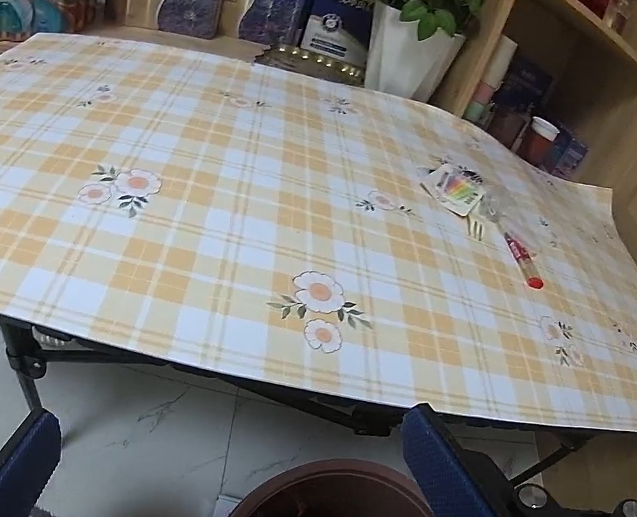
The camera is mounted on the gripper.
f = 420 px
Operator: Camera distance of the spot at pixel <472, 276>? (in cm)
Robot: 40 cm.
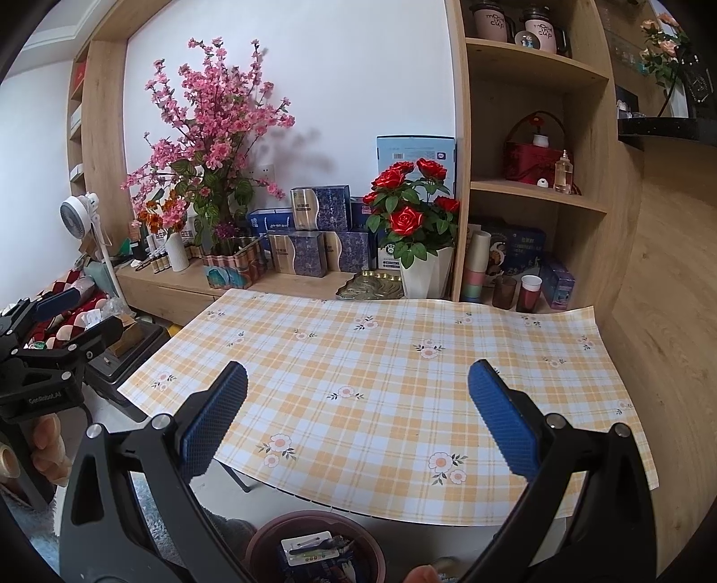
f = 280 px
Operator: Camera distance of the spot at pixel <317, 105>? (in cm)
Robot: 93 cm.
